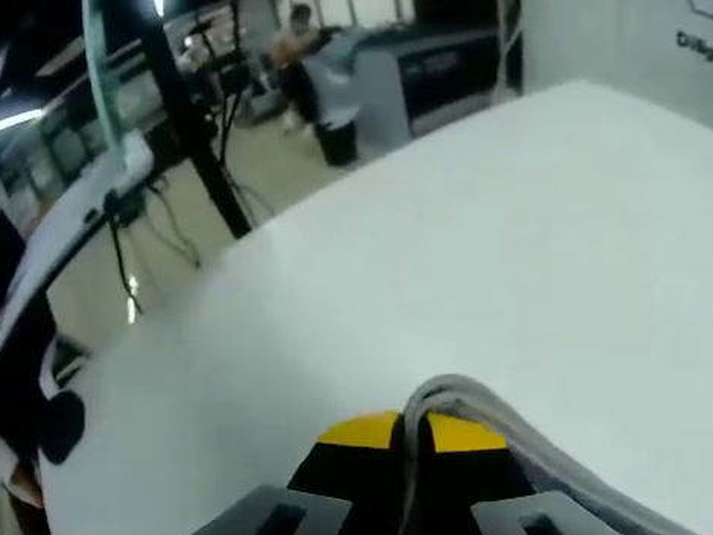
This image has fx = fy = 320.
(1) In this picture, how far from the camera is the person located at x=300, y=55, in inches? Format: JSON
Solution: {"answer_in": 84.9}
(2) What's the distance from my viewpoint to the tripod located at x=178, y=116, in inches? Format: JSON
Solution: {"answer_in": 13.2}
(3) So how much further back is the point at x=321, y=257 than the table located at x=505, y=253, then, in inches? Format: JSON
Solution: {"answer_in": 1.9}
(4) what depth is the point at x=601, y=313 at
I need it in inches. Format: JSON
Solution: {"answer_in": 6.5}
